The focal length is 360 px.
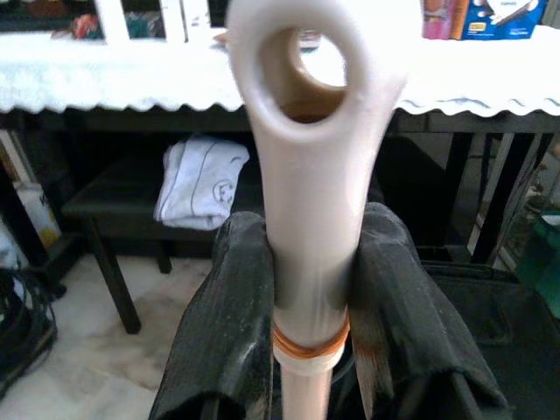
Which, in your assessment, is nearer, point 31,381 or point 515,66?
point 515,66

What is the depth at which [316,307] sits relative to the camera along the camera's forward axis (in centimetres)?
8.7

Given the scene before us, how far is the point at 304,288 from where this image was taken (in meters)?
0.083

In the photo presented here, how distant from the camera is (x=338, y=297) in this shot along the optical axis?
87mm

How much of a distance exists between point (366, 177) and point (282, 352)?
0.062 metres

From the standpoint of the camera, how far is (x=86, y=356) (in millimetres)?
949

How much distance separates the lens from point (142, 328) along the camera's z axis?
1.024 metres

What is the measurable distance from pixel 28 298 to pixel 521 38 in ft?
4.014

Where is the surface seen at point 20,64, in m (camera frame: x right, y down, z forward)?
(-0.490, -0.267, 0.665)

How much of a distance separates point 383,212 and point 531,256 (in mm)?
1168

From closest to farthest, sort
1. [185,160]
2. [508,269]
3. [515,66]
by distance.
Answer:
[515,66] → [185,160] → [508,269]

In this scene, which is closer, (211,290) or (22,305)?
(211,290)

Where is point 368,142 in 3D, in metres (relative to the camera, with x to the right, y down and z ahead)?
(0.015, -0.011, 0.062)

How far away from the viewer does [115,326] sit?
40.44 inches

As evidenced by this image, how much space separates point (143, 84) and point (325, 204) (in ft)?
2.259

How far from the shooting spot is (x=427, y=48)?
23.77 inches

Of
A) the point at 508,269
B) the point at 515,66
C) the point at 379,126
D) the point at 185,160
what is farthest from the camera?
the point at 508,269

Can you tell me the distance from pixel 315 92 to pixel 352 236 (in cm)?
3.0

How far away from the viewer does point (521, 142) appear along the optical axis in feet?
2.523

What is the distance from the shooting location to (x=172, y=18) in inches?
28.35

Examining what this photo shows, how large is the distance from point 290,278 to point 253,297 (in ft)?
0.065

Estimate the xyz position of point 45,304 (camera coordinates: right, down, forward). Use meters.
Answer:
(-0.623, 0.251, 0.929)

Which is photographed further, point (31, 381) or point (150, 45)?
point (31, 381)
